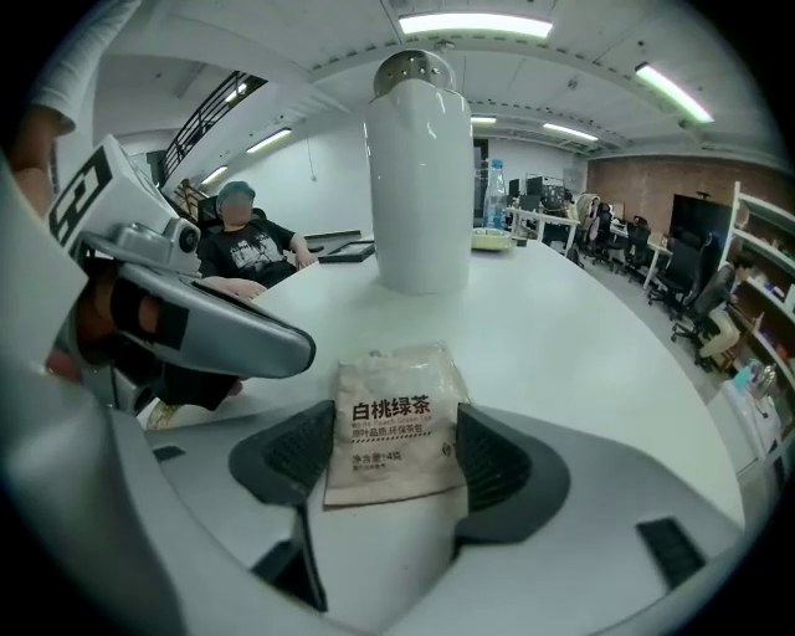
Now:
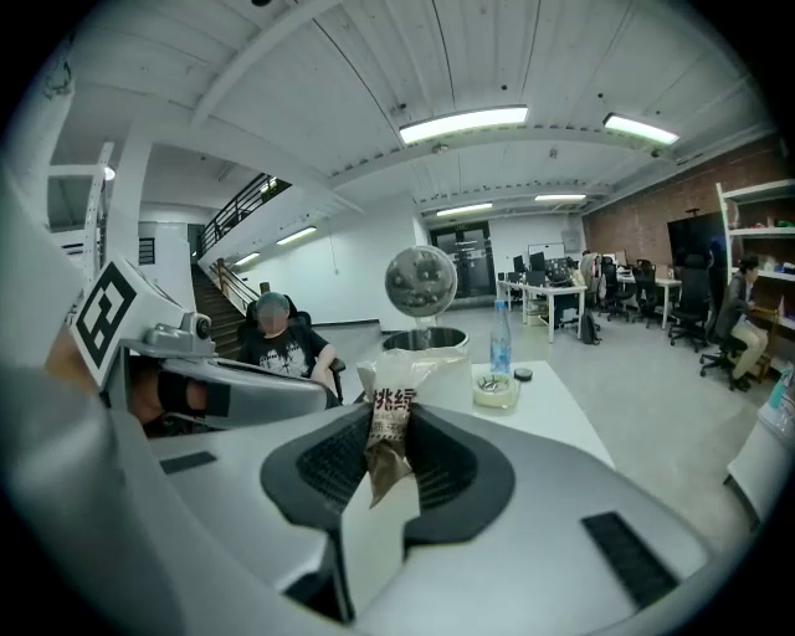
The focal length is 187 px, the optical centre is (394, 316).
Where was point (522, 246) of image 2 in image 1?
[520, 173]
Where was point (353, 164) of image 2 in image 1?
[339, 57]
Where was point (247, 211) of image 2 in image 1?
[212, 122]
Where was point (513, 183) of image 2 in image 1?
[522, 104]
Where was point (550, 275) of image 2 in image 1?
[545, 201]
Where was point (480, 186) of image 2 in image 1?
[484, 99]
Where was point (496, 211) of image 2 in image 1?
[499, 130]
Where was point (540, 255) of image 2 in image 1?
[539, 179]
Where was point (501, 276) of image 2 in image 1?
[493, 199]
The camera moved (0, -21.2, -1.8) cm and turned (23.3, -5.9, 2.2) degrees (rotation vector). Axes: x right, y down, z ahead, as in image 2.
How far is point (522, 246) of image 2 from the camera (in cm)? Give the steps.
Match in image 1: (520, 173)
Lens distortion: too large to triangulate
Depth by eye ≈ 437.8 cm
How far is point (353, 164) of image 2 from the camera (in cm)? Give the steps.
Match in image 1: (339, 57)
Lens distortion: too large to triangulate
Depth by eye ≈ 225.5 cm
